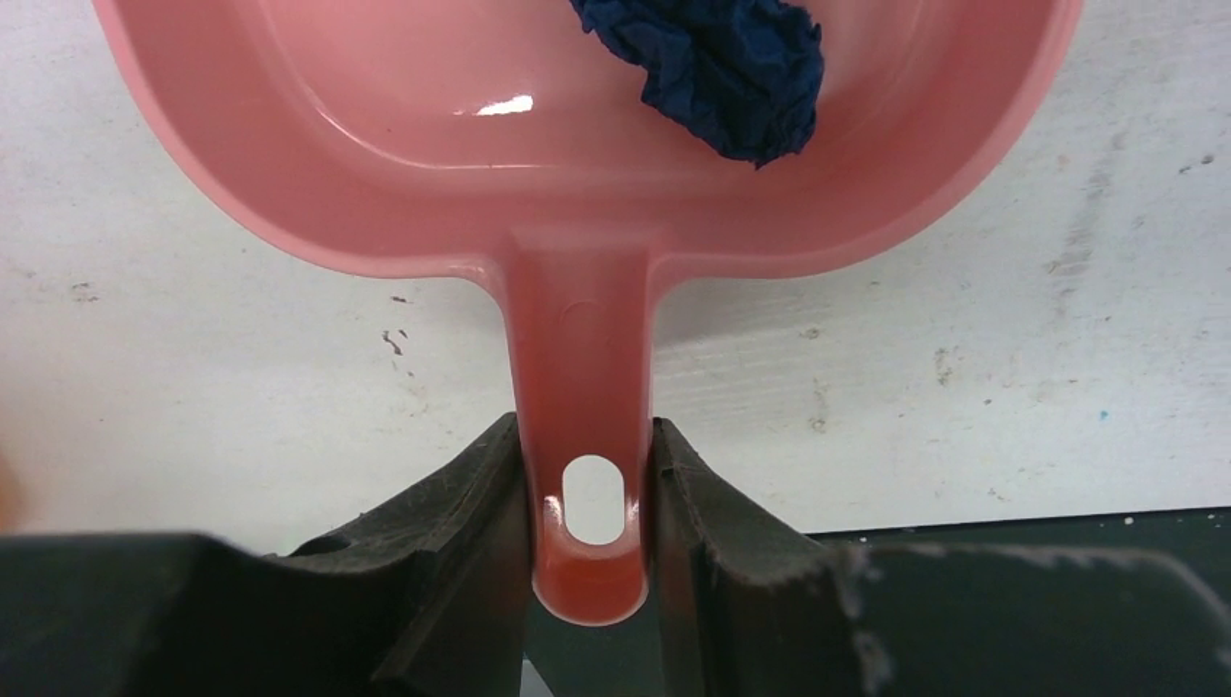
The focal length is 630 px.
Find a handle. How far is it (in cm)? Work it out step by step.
Pixel: (578, 304)
Endpoints: (521, 429), (650, 430)
Apparent span = √((650 − 521)² + (430 − 429)²) = 129 px
True span ≈ 2.4 cm
Depth = focal length × true span / apparent span = 630 × 2.4 / 129 = 11.7 cm
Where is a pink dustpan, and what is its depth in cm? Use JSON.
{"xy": [421, 137], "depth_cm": 12.9}
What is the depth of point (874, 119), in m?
0.118
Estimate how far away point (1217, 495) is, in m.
0.201
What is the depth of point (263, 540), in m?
0.250
